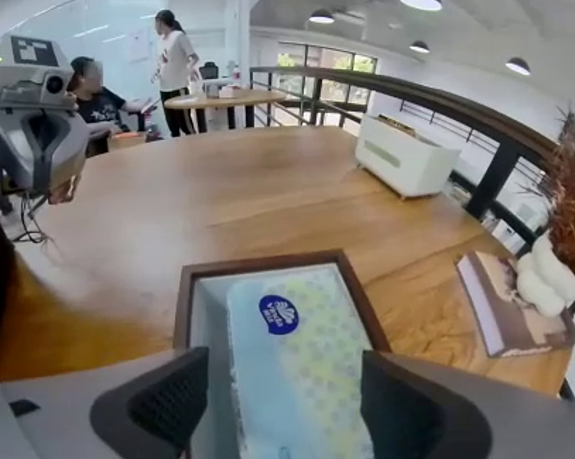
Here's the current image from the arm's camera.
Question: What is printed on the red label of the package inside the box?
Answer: The label is blue, not red.

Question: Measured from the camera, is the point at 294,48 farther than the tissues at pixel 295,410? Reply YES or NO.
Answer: YES.

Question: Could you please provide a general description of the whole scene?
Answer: A gripper is positioned above a wooden table that holds a dark-rimmed box with a pastel package inside, a white rectangular container and a book-like object beneath a white vase. In the background, two people are near another table, one seated and one standing. A dark railing runs along the side of the bright indoor space, and lamps hang from the ceiling.

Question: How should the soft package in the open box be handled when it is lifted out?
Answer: It should be gripped gently by its opposite sides and lifted straight up, so that the wrapping is not crushed or torn.

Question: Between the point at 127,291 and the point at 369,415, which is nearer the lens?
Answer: The point at 369,415.

